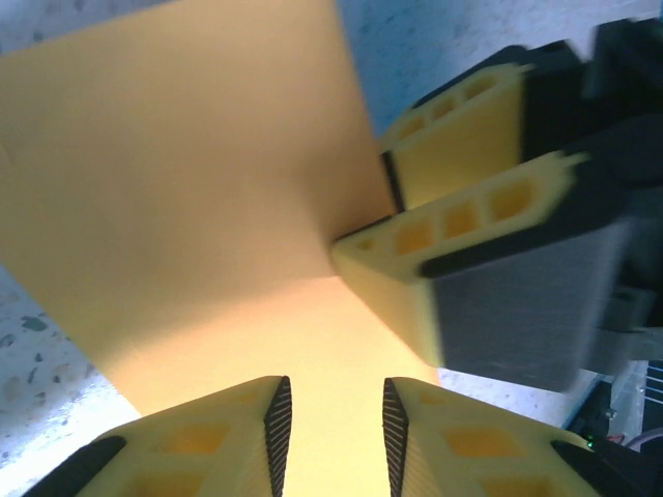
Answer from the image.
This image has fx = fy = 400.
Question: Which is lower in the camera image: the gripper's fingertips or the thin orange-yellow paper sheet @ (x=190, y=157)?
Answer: the gripper's fingertips

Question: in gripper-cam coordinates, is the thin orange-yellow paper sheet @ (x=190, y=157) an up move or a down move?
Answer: up

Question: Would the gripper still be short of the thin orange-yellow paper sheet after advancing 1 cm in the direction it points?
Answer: yes

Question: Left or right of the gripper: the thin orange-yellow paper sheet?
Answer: left

